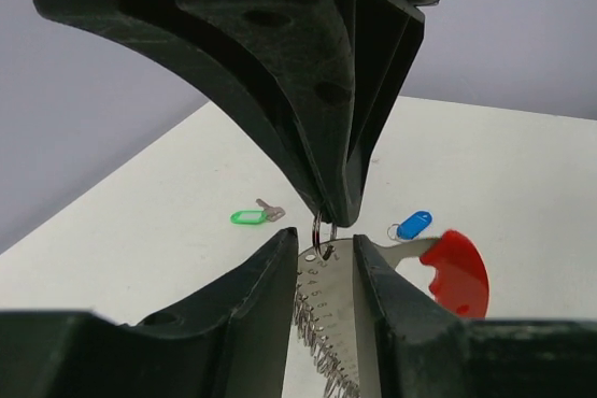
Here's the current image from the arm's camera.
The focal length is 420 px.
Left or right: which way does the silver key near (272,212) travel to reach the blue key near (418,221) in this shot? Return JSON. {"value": "right"}
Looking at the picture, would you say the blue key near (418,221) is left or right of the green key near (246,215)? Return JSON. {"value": "right"}
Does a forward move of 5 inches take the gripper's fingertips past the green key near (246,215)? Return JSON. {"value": false}
